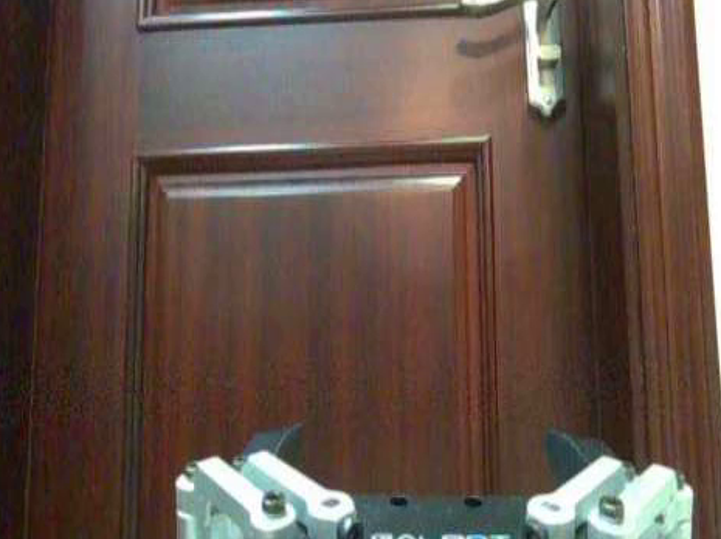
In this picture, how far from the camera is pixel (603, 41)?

Pixel (603, 41) sits 53.9 cm from the camera.

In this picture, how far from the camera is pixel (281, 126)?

Pixel (281, 126) sits 64.2 cm from the camera.

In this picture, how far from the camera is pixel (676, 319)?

Pixel (676, 319) sits 45.3 cm from the camera.

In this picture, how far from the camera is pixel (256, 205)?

Pixel (256, 205) sits 63.9 cm from the camera.

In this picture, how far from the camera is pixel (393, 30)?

Pixel (393, 30) sits 63.7 cm from the camera.

